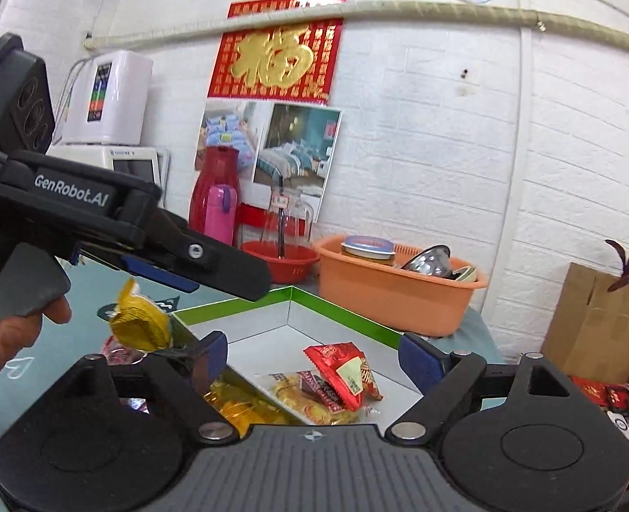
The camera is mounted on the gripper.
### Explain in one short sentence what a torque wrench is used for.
It tightens bolts or nuts to a specific torque.

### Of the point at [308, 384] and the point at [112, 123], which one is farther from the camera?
The point at [112, 123]

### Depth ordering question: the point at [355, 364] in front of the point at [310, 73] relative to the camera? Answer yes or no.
Yes

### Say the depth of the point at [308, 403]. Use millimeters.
Approx. 291 mm

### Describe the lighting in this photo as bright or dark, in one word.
Bright

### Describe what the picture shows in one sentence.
A black gripper faces a green-rimmed white box holding snack packets on a table, with an orange tub, a red flask and other household items near a white brick wall.

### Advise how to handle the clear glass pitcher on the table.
Grip gently; it may break.

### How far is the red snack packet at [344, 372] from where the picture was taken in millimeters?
Approx. 311 mm

